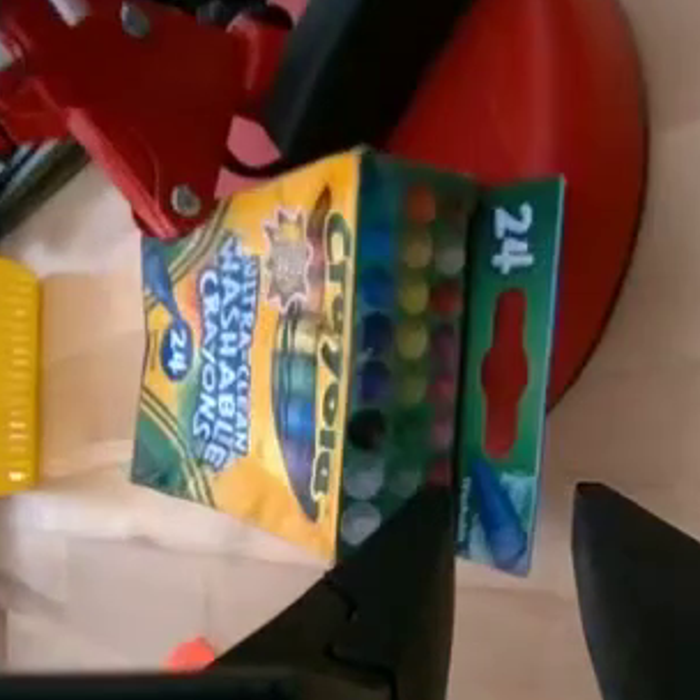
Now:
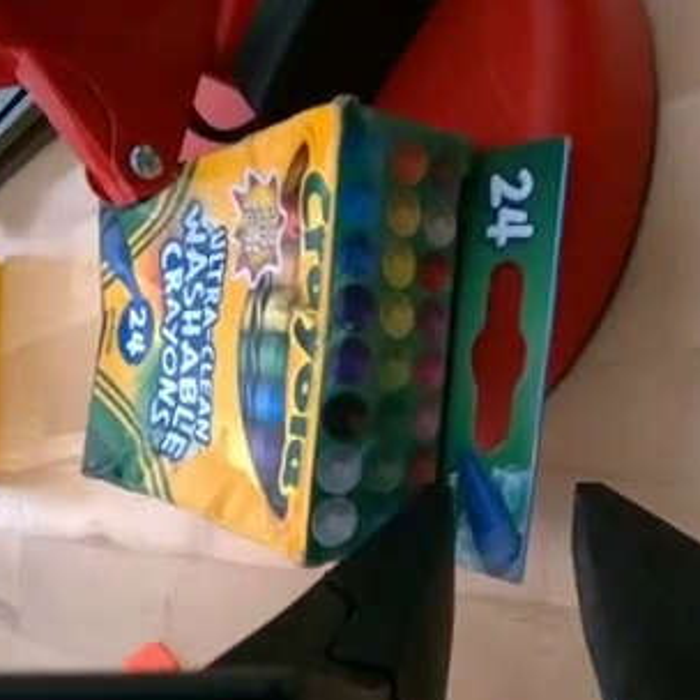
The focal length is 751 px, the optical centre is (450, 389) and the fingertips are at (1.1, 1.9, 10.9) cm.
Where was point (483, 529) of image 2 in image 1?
[494, 528]
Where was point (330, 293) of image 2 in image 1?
[352, 321]
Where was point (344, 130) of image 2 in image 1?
[362, 177]
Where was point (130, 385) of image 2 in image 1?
[173, 400]
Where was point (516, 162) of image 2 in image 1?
[518, 197]
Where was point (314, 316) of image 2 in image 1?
[339, 341]
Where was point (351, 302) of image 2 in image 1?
[371, 330]
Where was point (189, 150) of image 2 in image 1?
[224, 187]
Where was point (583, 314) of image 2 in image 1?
[584, 329]
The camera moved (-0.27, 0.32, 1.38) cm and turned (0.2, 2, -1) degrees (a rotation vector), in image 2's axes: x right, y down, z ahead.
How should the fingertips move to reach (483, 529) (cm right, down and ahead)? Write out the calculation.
In image 1: (494, 528)
Lens distortion: small
Without the rotation = (494, 528) rotated by (-0.2, -2, 1) degrees = (465, 531)
Disparity in x = 465 - 483 = -18 px
Pixels from centre = 465 - 450 = 15 px
Depth = (focal length * move right - pixels from centre * move ahead) / disparity = (751 * (-0.27) - 15 * 1.38) / (-18) = (-202.77 - 20.7) / (-18) = -223.47 / (-18) = 12.4 cm
Right of the camera = (x - centre x) * depth / focal length = (483 - 450) * 12.4 / 751 = 0.5 cm
Down from the camera = (y - centre y) * depth / focal length = (529 - 389) * 12.4 / 751 = 2.3 cm
From the fingertips = (right, down, depth) - fingertips = (0.5, 2.3, 12.4) - (1.1, 1.9, 10.9) = (-0.6, 0.4, 1.5) cm
Would closing now pinch that exact spot? maybe
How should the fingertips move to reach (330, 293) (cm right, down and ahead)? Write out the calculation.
In image 1: (352, 321)
Lens distortion: small
Without the rotation = (352, 321) rotated by (-0.2, -2, 1) degrees = (326, 321)
Disparity in y = 321 - 293 = 28 px
Pixels from centre = 321 - 389 = -68 px
Depth = (focal length * move down - pixels from centre * move ahead) / disparity = (751 * 0.32 - (-68) * 1.38) / 28 = (240.32 - (-93.84)) / 28 = 334.16 / 28 = 11.9 cm
Right of the camera = (x - centre x) * depth / focal length = (330 - 450) * 11.9 / 751 = -1.9 cm
Down from the camera = (y - centre y) * depth / focal length = (293 - 389) * 11.9 / 751 = -1.5 cm
From the fingertips = (right, down, depth) - fingertips = (-1.9, -1.5, 11.9) - (1.1, 1.9, 10.9) = (-3.0, -3.4, 1.0) cm
Would closing now pinch that exact spot? no
